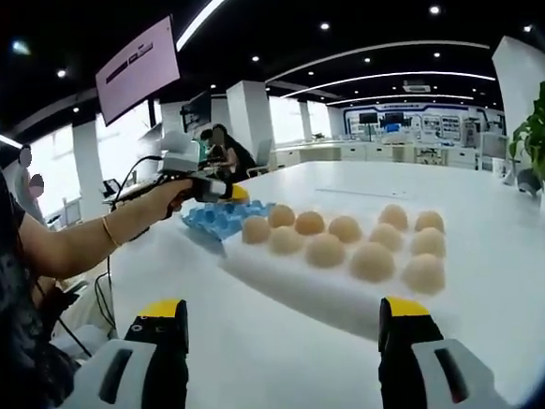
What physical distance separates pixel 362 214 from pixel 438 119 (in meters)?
7.028

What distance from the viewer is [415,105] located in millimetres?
4623

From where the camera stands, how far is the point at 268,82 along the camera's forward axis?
4658 mm

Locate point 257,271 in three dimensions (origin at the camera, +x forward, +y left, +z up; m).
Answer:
(0.226, 0.018, -0.080)

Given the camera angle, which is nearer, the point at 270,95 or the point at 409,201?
the point at 409,201

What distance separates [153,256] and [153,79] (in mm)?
779

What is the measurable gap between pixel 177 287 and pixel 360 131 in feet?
21.939

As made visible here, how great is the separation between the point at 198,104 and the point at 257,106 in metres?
3.076

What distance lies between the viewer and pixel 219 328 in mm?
165

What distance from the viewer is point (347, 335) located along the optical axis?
13.4cm

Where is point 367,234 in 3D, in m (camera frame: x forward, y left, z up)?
(0.225, -0.118, -0.037)

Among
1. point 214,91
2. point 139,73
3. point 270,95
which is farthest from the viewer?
point 270,95

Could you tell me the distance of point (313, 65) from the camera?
3.844m

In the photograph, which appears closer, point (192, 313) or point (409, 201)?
point (192, 313)

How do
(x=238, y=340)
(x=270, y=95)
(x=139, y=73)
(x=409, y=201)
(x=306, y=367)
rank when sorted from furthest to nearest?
(x=270, y=95), (x=139, y=73), (x=409, y=201), (x=238, y=340), (x=306, y=367)

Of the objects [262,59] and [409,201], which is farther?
[262,59]

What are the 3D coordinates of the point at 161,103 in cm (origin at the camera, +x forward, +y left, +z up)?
(402.1, 287.6, 260.0)

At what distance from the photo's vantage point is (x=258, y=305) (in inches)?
7.54

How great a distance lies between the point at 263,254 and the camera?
0.756 feet

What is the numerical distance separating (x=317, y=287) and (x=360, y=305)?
44 mm

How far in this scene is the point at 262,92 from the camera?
14.700ft

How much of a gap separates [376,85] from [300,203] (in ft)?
22.173

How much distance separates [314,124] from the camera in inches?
235.93
